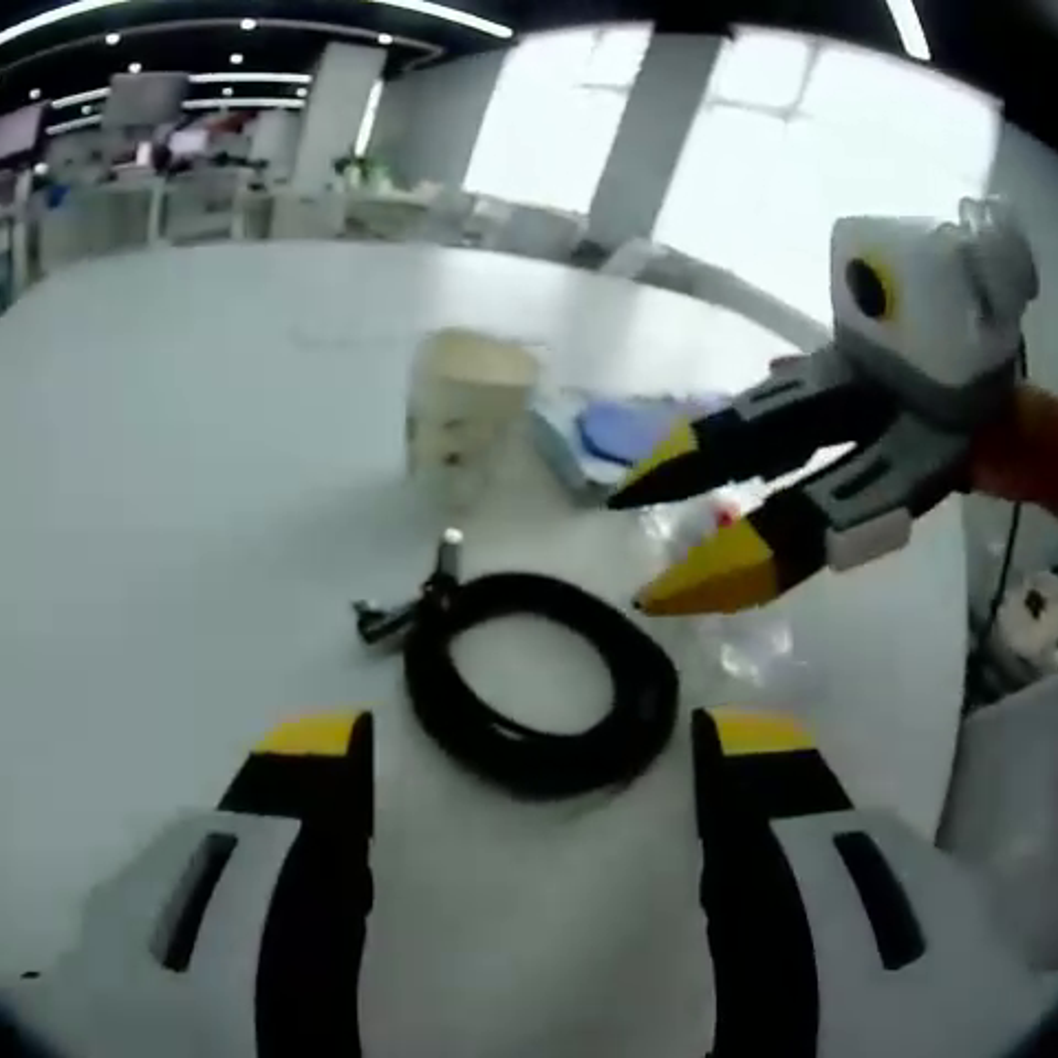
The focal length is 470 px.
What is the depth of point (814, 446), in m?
0.175
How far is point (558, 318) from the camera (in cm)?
64.3
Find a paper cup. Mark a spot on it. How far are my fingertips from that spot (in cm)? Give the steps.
Where the fingertips would meet: at (522, 698), depth ≈ 12.4 cm
Paper cup: at (470, 413), depth ≈ 20.4 cm
Ahead = object depth - fingertip depth = 20.4 - 12.4 = 8.0 cm
Right of the fingertips ≈ -2.4 cm
Down from the fingertips ≈ -9.7 cm
Total distance = √(ahead² + right² + down²) = √(8.0² + (-2.4)² + (-9.7)²) = 12.8 cm
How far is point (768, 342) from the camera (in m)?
1.345
